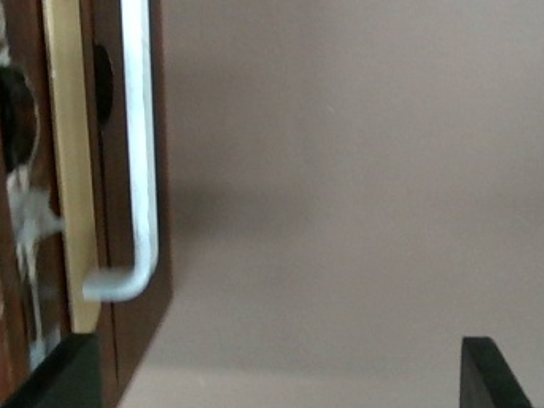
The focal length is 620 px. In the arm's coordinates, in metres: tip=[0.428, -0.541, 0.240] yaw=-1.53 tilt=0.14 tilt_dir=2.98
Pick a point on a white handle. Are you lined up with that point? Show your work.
White handle: at (114, 284)
Where the gripper would land: (313, 149)
Gap right in the picture ≈ -0.079 m
Gap up in the picture ≈ -0.019 m
Picture right, in the arm's axes = (cos(yaw), sin(yaw)) = (cos(-1.53), sin(-1.53)) = (0.041, -0.999)
Picture up, in the arm's axes = (-sin(yaw), cos(yaw)) = (0.999, 0.041)
Move = gap right × picture right + gap up × picture up = -0.079 × (0.041, -0.999) + (-0.019) × (0.999, 0.041) = (-0.022, 0.078) m
Target = tip + move = (0.428, -0.541) + (-0.022, 0.078) = (0.406, -0.463) m
Length of the move = √((-0.022)² + 0.078²) = 0.081 m
Lined up (within 0.02 m)? 0.081 ≥ 0.02, so no
